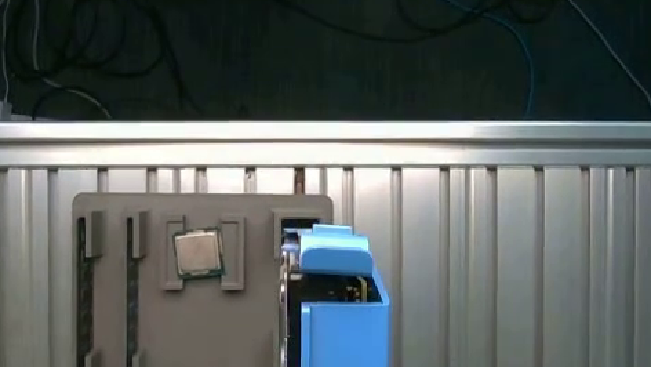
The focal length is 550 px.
Seen from the camera, which is farther off, the processor chip at pixel (199,254) or the disk at pixel (337,313)? The processor chip.
In three-dimensional space, how far apart are the processor chip at pixel (199,254) and the disk at pixel (337,313)? 31.9cm.
Jaw opening for the processor chip at pixel (199,254)? 3.5cm.
